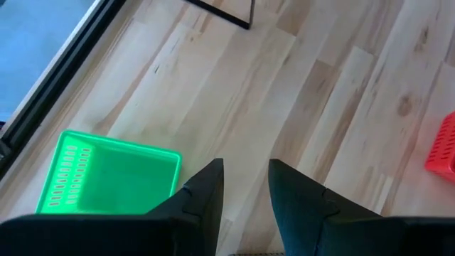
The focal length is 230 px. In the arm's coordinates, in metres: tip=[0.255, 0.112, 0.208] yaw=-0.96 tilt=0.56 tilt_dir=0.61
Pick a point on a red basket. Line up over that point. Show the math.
Red basket: at (441, 157)
Going straight down, the gripper lands at: (236, 176)
Offset right in the picture ≈ 0.269 m
Offset up in the picture ≈ 0.024 m
Picture right, in the arm's axes = (cos(yaw), sin(yaw)) = (cos(-0.96), sin(-0.96)) = (0.574, -0.819)
Picture up, in the arm's axes = (-sin(yaw), cos(yaw)) = (0.819, 0.574)
Move = offset right * picture right + offset up * picture up = 0.269 * (0.574, -0.819) + 0.024 * (0.819, 0.574) = (0.174, -0.207) m
Target = tip + move = (0.255, 0.112) + (0.174, -0.207) = (0.429, -0.095) m
Distance to move = sqrt(0.174^2 + (-0.207)^2) = 0.270 m
Lined up already (within 0.02 m)? 0.270 >= 0.02, so no
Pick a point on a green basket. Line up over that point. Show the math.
Green basket: at (112, 176)
Going straight down, the gripper lands at: (236, 176)
Offset right in the picture ≈ -0.175 m
Offset up in the picture ≈ -0.001 m
Picture right, in the arm's axes = (cos(yaw), sin(yaw)) = (cos(-0.96), sin(-0.96)) = (0.574, -0.819)
Picture up, in the arm's axes = (-sin(yaw), cos(yaw)) = (0.819, 0.574)
Move = offset right * picture right + offset up * picture up = -0.175 * (0.574, -0.819) + (-0.001) * (0.819, 0.574) = (-0.101, 0.143) m
Target = tip + move = (0.255, 0.112) + (-0.101, 0.143) = (0.154, 0.255) m
Distance to move = sqrt((-0.101)^2 + 0.143^2) = 0.175 m
Lined up already (within 0.02 m)? 0.175 >= 0.02, so no
